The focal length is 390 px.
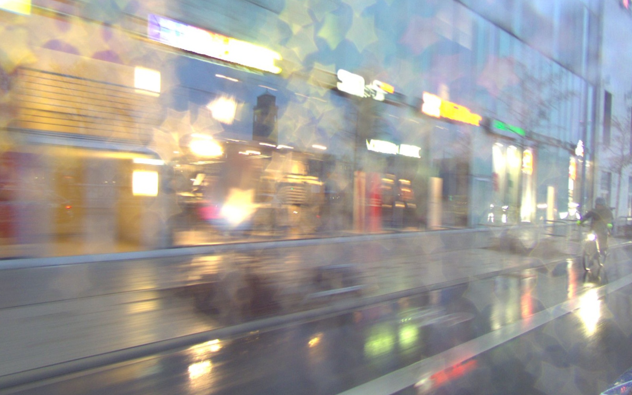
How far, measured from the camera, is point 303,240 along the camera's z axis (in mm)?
11004

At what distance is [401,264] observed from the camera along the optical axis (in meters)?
8.79

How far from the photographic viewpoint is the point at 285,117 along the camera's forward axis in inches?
416

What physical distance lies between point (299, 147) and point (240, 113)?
1086 inches

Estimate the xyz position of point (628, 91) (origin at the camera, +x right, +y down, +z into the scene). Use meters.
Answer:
(24.00, -7.84, 31.41)

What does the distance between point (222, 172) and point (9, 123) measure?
42.5m

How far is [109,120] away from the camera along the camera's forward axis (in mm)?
7692

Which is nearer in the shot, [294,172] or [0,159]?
[0,159]

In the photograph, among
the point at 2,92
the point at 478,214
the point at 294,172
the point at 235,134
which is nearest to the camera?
the point at 2,92

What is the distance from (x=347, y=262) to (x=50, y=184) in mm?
6095

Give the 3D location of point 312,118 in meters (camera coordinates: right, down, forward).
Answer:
(-0.10, -2.20, 11.28)

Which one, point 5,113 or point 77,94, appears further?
point 77,94

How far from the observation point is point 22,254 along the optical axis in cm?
680

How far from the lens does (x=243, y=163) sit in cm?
980

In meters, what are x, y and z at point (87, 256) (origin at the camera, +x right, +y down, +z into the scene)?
(-4.49, 1.11, 7.50)

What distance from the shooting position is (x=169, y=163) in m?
8.57

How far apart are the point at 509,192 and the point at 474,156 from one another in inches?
143

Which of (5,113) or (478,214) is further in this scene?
(478,214)

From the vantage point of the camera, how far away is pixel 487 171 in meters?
17.9

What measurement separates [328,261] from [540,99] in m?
9.75

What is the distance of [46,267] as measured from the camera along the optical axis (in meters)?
6.99

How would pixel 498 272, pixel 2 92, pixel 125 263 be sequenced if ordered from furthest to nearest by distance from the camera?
1. pixel 498 272
2. pixel 125 263
3. pixel 2 92

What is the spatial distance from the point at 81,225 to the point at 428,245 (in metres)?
9.23
